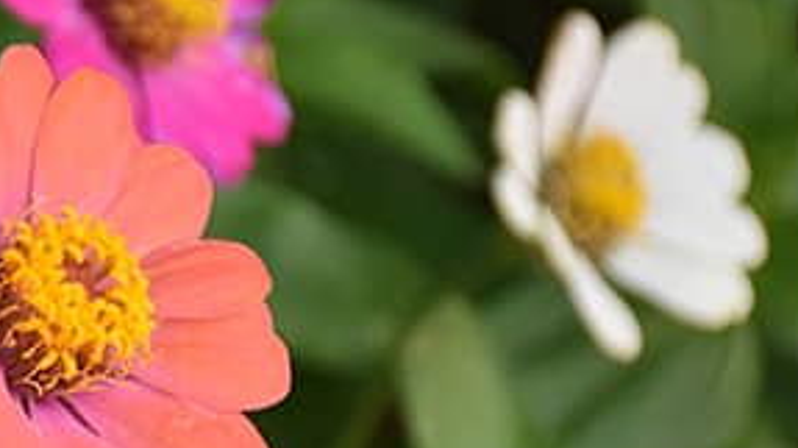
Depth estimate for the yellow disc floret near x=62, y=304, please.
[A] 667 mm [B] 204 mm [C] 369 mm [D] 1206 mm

C

